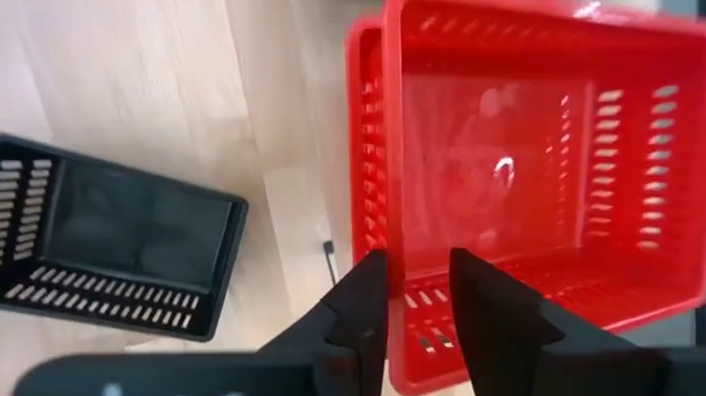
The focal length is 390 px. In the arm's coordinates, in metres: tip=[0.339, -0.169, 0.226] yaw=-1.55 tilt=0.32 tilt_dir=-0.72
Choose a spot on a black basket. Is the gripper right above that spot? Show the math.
Black basket: pixel (117, 237)
Spot straight below the gripper: (333, 194)
Gap right in the picture ≈ -0.169 m
Gap up in the picture ≈ -0.031 m
Picture right, in the arm's axes = (cos(yaw), sin(yaw)) = (cos(-1.55), sin(-1.55)) = (0.021, -1.000)
Picture up, in the arm's axes = (-sin(yaw), cos(yaw)) = (1.000, 0.021)
Move = gap right × picture right + gap up × picture up = -0.169 × (0.021, -1.000) + (-0.031) × (1.000, 0.021) = (-0.035, 0.168) m
New position = tip + move = (0.339, -0.169) + (-0.035, 0.168) = (0.304, -0.001) m
Length of the move = √((-0.035)² + 0.168²) = 0.172 m
Lined up (within 0.02 m)? 0.172 ≥ 0.02, so no
